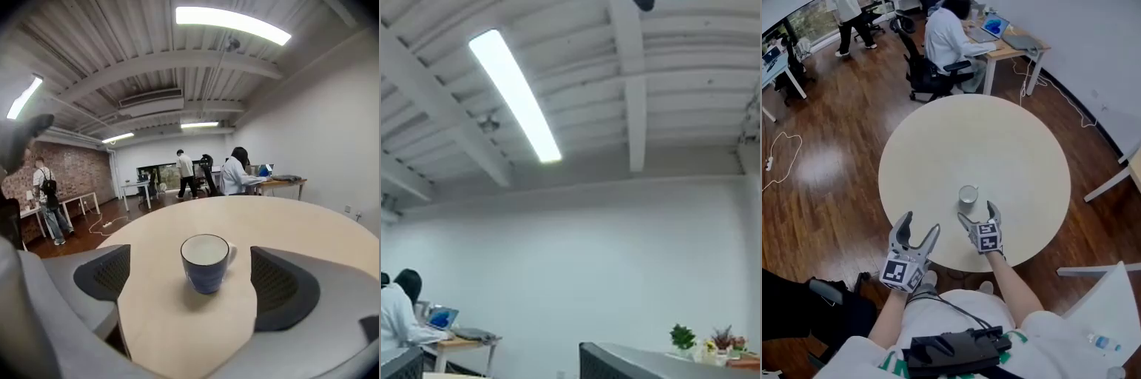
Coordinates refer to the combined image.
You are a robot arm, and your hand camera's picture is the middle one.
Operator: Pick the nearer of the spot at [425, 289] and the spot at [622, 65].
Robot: Depth-wise, of the spot at [425, 289] and the spot at [622, 65], the nearer is the spot at [622, 65].
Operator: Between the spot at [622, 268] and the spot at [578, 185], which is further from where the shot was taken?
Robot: As for the spot at [578, 185] and the spot at [622, 268], the farther away is the spot at [578, 185].
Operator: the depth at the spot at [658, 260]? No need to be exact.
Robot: The distance between the lens and the spot at [658, 260] is 231 cm.
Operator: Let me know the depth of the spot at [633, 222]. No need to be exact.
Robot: The camera sees the spot at [633, 222] at a depth of 257 cm.
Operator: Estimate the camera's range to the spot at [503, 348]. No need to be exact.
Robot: The spot at [503, 348] is at a depth of 207 cm.
